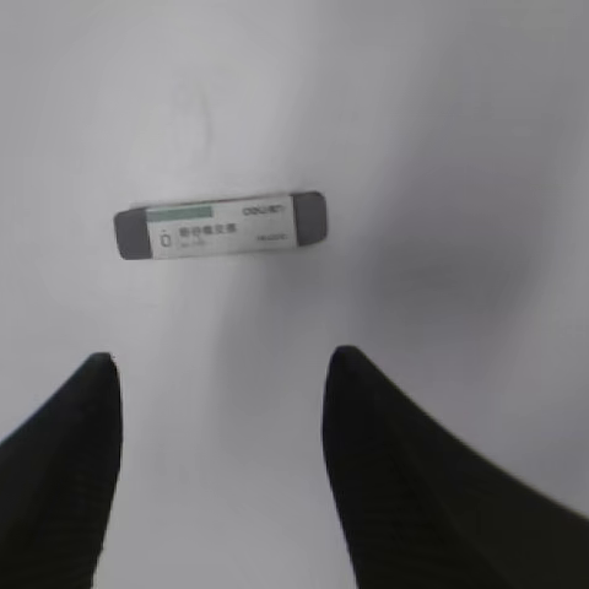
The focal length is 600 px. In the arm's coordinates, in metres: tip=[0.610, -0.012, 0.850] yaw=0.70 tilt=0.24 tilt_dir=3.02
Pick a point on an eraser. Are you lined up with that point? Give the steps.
Eraser: pixel (274, 221)
Where the gripper would land: (255, 300)
Error right in the image ≈ 0.006 m
Error up in the image ≈ 0.025 m
Image right, in the arm's axes = (cos(yaw), sin(yaw)) = (cos(0.70), sin(0.70)) = (0.765, 0.644)
Image up, in the arm's axes = (-sin(yaw), cos(yaw)) = (-0.644, 0.765)
Move = error right · image right + error up · image up = 0.006 · (0.765, 0.644) + 0.025 · (-0.644, 0.765) = (-0.012, 0.023) m
New position = tip + move = (0.610, -0.012) + (-0.012, 0.023) = (0.598, 0.011) m
Distance to move = √((-0.012)² + 0.023²) = 0.026 m
Lined up (within 0.02 m)? 0.026 ≥ 0.02, so no
